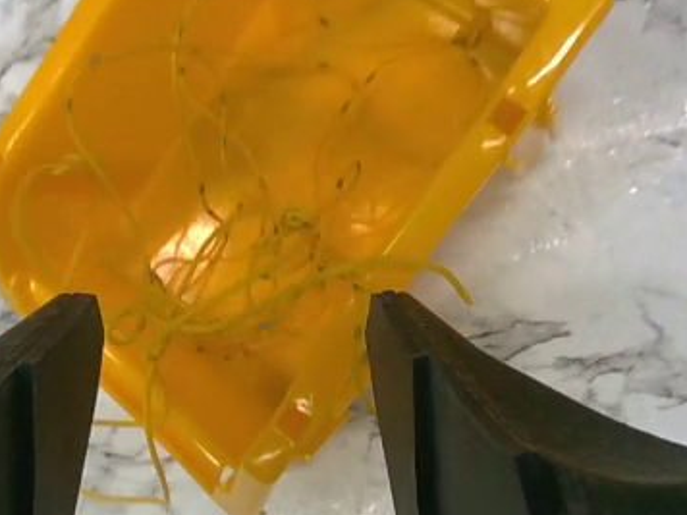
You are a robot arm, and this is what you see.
<question>Estimate how far from the lens pixel (31,330) is. (Unit: inches)</question>
<answer>4.6 inches.</answer>
<question>Work out how far pixel (103,490) is from the camera's viewpoint. (Unit: inches)</question>
<answer>11.4 inches.</answer>
<question>In three-dimensional space, how far apart are pixel (145,51) and pixel (477,95)? (Unit: inches)</question>
<answer>4.2 inches.</answer>
<question>Work out whether pixel (130,209) or pixel (145,51) is the more distant one.</question>
<answer>Pixel (130,209).</answer>
<question>From where the camera sits, does pixel (330,380) lie nearer than pixel (346,161)? Write 1 for yes and 0 for no.</question>
<answer>1</answer>
<question>Calculate the distance from pixel (330,380) to pixel (31,330). (Unit: inches)</question>
<answer>3.4 inches.</answer>
